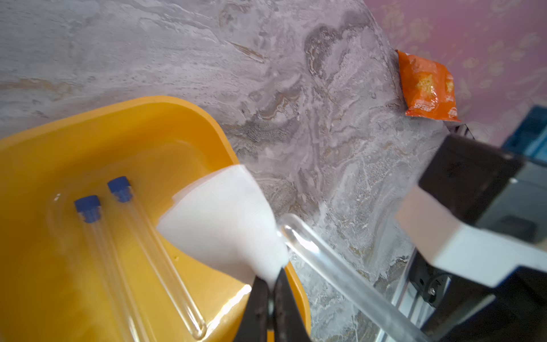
**Question:** Which side edge of the image is the blue cap at pixel (118, 185) close to, left or right?
**Answer:** left

**Question:** Going to the test tube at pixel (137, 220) and then back again, does the gripper move rightward first, in the camera's view?
**Answer:** no

